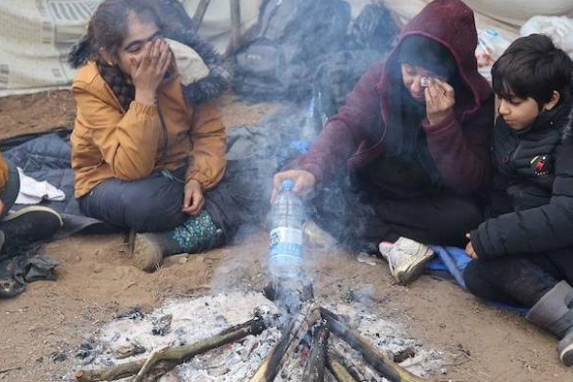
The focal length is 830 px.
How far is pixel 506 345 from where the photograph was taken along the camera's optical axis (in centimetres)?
304

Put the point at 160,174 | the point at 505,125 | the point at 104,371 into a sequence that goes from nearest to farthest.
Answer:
the point at 104,371
the point at 505,125
the point at 160,174

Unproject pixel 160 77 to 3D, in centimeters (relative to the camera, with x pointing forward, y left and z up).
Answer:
(344, 52, 47)

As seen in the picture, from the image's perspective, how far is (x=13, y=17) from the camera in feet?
18.7

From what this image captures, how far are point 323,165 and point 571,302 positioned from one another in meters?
1.11

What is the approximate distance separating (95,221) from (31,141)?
1288mm

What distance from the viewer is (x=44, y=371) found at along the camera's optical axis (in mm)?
2843

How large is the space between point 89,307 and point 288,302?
785 mm

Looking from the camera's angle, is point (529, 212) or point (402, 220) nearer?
point (529, 212)

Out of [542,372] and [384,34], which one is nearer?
[542,372]

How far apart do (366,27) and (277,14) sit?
0.66 meters

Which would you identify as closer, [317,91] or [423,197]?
[423,197]

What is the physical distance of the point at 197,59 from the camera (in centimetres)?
367

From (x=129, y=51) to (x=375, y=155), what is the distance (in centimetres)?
112

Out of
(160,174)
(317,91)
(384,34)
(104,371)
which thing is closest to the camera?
(104,371)

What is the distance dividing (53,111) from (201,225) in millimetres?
2358

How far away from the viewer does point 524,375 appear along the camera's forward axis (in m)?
2.87

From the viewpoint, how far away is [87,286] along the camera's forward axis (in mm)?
3474

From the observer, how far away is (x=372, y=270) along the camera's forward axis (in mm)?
3572

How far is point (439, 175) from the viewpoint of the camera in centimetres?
348

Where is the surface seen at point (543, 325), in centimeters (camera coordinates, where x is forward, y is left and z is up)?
(306, -95, -49)

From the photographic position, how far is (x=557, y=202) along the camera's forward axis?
117 inches

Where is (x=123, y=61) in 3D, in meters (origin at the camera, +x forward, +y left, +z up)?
(3.44, 0.67, 0.54)
